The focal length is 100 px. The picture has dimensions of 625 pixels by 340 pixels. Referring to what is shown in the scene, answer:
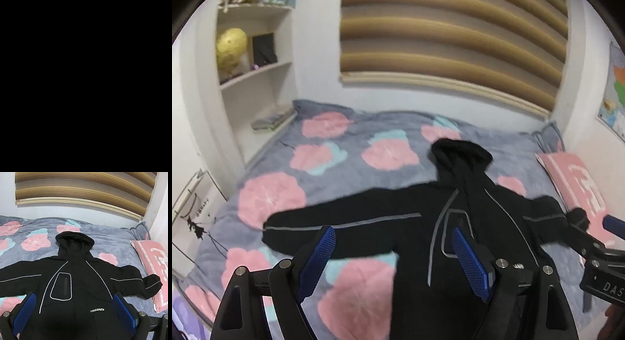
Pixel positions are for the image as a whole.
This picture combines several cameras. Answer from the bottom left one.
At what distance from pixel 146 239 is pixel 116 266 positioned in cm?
52.6

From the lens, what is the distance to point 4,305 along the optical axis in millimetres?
293

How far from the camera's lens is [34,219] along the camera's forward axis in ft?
2.803

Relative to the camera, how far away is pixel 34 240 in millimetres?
660

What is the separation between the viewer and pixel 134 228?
95.5 centimetres

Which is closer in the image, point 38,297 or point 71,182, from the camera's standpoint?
point 38,297

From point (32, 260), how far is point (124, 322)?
577 millimetres

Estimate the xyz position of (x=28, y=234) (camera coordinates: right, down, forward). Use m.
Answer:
(-0.447, -0.187, 0.697)

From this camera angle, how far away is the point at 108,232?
2.957 feet

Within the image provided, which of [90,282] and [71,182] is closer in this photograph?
[90,282]

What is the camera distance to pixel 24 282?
0.412 meters

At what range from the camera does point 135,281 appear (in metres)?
0.483

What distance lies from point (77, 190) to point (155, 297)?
0.965 meters

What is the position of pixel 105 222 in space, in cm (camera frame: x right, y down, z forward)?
(22.6, -34.9, 93.8)

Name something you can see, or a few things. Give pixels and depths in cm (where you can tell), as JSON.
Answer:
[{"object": "striped blind", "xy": [83, 184], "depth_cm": 64.0}, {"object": "pink pillow", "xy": [160, 271]}, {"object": "black hooded jacket", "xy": [75, 287], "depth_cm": 46.3}, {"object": "grey blanket", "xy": [24, 255], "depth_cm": 54.4}]

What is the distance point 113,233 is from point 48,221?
24.65 inches

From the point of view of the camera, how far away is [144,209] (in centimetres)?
77.2

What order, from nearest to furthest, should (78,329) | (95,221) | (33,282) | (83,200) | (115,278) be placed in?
(78,329) → (33,282) → (115,278) → (83,200) → (95,221)
